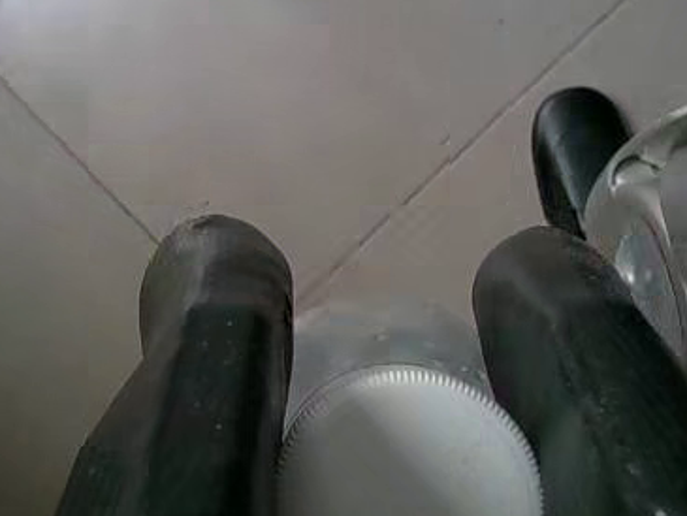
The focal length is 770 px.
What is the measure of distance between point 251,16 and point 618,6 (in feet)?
0.932

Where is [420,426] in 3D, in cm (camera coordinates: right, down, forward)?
(0.7, 1.6, 7.3)

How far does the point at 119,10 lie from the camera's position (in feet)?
2.070

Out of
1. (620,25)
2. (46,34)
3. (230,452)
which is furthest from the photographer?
(46,34)

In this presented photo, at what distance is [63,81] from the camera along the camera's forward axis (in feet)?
2.146

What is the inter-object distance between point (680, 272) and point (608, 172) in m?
0.103

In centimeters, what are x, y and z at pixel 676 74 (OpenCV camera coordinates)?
(25.0, -13.8, 57.4)

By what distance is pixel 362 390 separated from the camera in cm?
7.4

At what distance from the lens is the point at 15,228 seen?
0.694 m

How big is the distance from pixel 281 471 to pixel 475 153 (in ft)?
1.839

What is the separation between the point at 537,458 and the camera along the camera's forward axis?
0.256 feet

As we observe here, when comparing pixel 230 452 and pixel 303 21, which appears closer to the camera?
pixel 230 452

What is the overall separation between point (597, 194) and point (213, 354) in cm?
31.0

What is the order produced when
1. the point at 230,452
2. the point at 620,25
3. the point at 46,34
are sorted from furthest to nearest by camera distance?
the point at 46,34
the point at 620,25
the point at 230,452

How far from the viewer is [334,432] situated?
0.074m

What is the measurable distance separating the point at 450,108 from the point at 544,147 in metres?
0.082

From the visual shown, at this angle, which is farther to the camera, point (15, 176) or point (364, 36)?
point (15, 176)

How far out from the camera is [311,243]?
2.125ft

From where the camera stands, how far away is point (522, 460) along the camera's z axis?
0.236 feet

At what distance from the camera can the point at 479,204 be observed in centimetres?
61.7

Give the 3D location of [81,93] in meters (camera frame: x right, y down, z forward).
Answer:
(-0.225, -0.142, 0.653)

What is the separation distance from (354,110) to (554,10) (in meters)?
0.170

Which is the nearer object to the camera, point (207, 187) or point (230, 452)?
point (230, 452)
